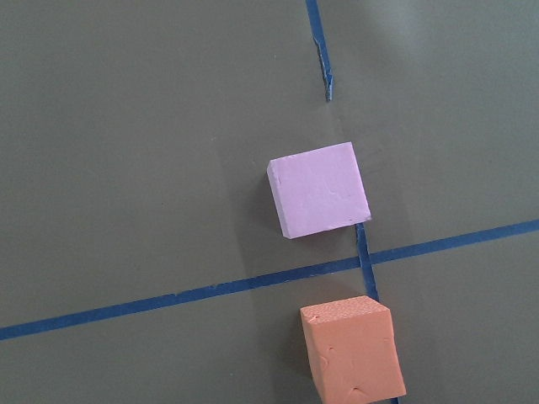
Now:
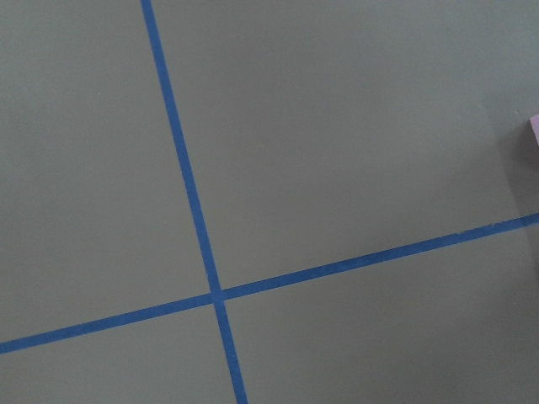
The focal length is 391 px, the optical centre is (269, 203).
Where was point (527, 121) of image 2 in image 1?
[264, 173]
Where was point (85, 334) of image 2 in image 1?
out of view
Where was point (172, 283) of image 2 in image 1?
out of view
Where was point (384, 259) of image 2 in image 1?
[88, 319]
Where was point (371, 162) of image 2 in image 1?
[84, 209]
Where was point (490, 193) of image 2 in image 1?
[216, 250]
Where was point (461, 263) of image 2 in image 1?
[176, 328]
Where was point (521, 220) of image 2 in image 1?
[248, 282]
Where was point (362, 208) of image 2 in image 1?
[68, 260]
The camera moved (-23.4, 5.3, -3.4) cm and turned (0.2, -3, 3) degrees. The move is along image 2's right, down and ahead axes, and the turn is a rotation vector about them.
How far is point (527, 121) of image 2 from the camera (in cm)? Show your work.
Same point in image 1: (264, 173)
Lens distortion: small
With the camera's turn undone = (264, 173) rotated by (-0.2, 3, -3) degrees = (283, 174)
Parallax in x = 283 - 527 = -244 px
Pixels from centre = 283 - 269 = 14 px
Depth = (focal length * move right - pixels from centre * move ahead) / parallax = (391 * (-23.4) - 14 * (-3.4)) / (-244) = (-9149.4 - (-47.6)) / (-244) = -9101.8 / (-244) = 37.3 cm
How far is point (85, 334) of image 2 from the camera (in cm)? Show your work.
Same point in image 1: out of view, so can't triangulate
Depth ≈ 35.9 cm
